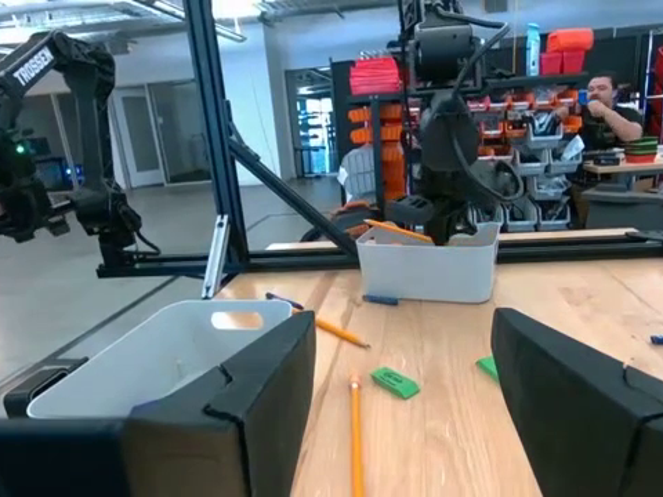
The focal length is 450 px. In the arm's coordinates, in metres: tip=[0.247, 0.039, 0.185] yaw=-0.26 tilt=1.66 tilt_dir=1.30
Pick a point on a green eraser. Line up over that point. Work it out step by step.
Green eraser: at (390, 378)
Going straight down, the gripper lands: below the image
Gap right in the image ≈ 0.001 m
Gap up in the image ≈ 0.284 m
Image right, in the arm's axes = (cos(yaw), sin(yaw)) = (cos(-0.26), sin(-0.26)) = (0.966, -0.257)
Image up, in the arm's axes = (-sin(yaw), cos(yaw)) = (0.257, 0.966)
Move = gap right * image right + gap up * image up = 0.001 * (0.966, -0.257) + 0.284 * (0.257, 0.966) = (0.074, 0.274) m
Goal = tip + move = (0.247, 0.039) + (0.074, 0.274) = (0.321, 0.313) m
Length of the move = sqrt(0.074^2 + 0.274^2) = 0.284 m
Lined up before the move (within 0.02 m)? 0.284 >= 0.02, so no
